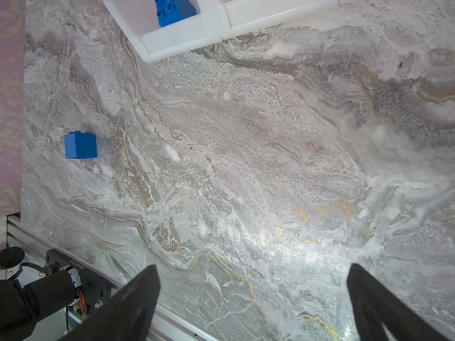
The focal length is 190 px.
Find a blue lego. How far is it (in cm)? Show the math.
Position in the image: (81, 145)
Endpoints: (80, 131), (80, 158)
Span in pixels = 158 - 131 = 27 px
Physical span: about 4.3 cm
Distance = focal length * physical span / span in pixels = 190 * 4.3 / 27 = 30.3 cm
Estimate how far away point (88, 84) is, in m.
0.353
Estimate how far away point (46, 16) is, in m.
0.397
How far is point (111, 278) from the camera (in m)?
0.347
